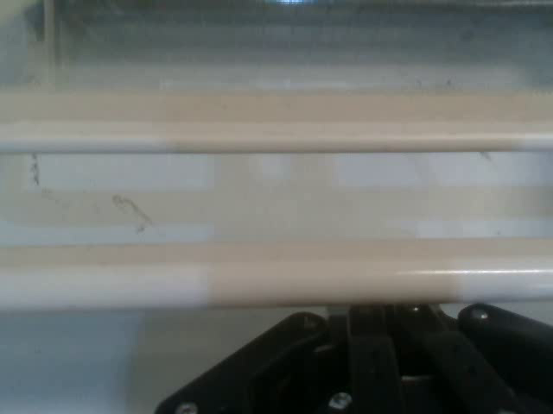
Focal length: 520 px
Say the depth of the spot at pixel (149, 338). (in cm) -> ~26.7 centimeters
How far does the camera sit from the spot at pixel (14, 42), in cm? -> ~34.8 centimeters
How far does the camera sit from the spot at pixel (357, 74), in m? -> ~0.357 meters
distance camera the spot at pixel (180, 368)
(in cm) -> ~26.2 centimeters
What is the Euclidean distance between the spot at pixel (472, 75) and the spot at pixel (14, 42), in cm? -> ~30.7 centimeters
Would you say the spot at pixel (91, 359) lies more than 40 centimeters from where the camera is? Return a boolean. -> False
